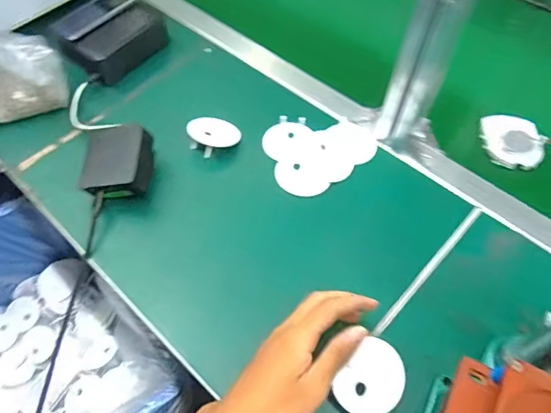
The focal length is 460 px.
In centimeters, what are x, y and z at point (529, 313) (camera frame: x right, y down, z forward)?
(25.3, 10.7, 47.7)

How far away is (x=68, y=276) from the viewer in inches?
32.65

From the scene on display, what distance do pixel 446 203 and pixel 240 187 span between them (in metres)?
0.235

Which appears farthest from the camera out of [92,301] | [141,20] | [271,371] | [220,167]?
[92,301]

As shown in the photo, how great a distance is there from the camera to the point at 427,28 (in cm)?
44.3

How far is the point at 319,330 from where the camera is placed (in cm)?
37.3

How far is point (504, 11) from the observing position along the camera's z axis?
847 millimetres

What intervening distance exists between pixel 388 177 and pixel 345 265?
0.375ft

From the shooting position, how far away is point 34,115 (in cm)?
59.5

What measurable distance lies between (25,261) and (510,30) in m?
0.957

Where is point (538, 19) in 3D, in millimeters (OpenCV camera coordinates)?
(457, -327, 826)

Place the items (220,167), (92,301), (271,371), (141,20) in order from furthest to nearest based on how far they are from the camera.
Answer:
(92,301), (141,20), (220,167), (271,371)

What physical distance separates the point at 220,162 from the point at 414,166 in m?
0.231

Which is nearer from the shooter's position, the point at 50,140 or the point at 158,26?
the point at 50,140

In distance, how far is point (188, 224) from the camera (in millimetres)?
533

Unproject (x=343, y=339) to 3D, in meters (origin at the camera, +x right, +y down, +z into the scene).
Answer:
(0.054, 0.108, 0.378)

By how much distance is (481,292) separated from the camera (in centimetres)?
48.8

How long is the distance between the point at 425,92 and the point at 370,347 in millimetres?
272

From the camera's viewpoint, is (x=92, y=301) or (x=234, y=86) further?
(x=92, y=301)

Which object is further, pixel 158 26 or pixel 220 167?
pixel 158 26

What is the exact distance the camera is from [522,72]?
0.884 meters

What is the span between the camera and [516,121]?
58.5 centimetres

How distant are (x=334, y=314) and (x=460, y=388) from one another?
0.106 meters
